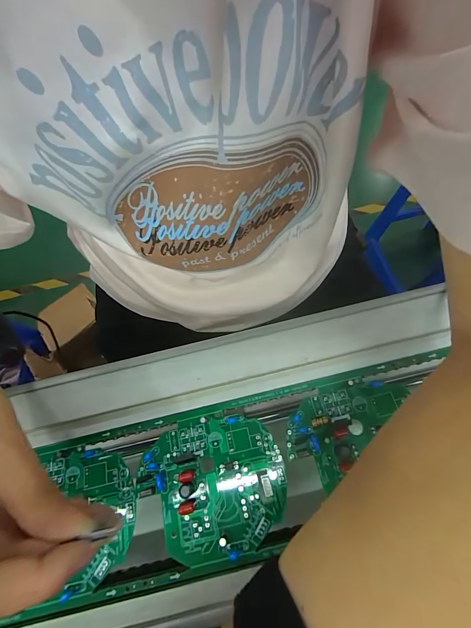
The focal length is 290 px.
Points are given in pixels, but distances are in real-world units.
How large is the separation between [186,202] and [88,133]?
0.217 feet

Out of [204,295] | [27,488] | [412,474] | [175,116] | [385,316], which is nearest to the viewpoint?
[412,474]

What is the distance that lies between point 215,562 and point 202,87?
27.1cm

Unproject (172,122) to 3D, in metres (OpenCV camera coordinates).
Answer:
(-0.036, -0.109, 0.164)

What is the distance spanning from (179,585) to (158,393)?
11.5 cm

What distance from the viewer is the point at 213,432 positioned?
0.207 metres

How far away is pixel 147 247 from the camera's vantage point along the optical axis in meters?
0.238

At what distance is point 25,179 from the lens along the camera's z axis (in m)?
0.203

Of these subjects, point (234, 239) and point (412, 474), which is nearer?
point (412, 474)

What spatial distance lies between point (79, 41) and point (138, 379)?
0.198 metres

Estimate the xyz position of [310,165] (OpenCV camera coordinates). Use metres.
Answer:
(0.049, -0.097, 0.189)

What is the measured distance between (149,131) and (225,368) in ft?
0.519

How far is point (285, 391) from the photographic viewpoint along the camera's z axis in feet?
0.705

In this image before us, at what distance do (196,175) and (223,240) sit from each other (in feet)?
0.156

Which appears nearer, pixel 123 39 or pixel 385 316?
pixel 123 39

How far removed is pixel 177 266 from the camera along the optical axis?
24.5cm

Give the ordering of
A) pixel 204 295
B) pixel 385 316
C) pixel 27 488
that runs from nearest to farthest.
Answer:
pixel 27 488 → pixel 385 316 → pixel 204 295

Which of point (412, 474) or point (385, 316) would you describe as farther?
point (385, 316)

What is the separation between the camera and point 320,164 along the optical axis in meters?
0.185

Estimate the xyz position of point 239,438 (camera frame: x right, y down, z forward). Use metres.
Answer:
(0.003, 0.088, 0.204)

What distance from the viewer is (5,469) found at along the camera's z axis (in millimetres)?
128

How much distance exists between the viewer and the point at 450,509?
0.097 metres

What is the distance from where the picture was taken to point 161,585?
176 mm
